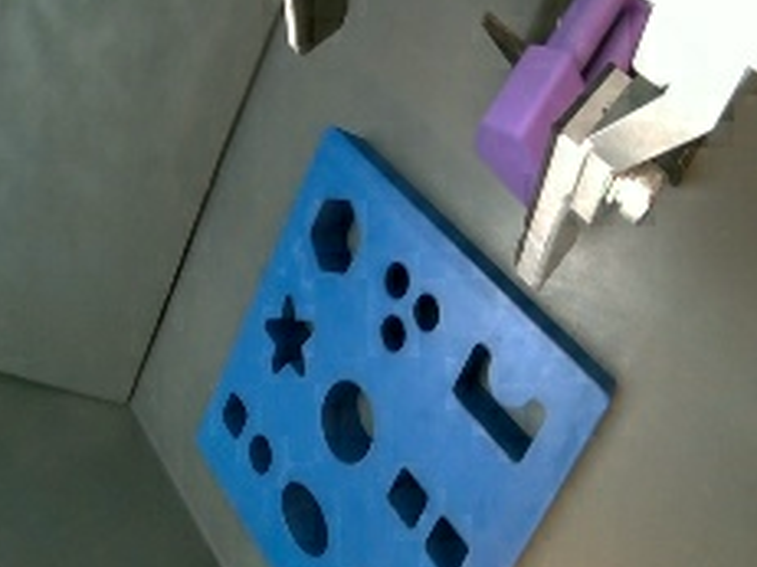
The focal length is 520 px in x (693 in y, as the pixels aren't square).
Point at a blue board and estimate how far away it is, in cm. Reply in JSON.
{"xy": [391, 424], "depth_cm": 33.8}
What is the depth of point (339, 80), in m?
0.432
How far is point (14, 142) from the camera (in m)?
0.440
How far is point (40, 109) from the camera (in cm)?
43.7
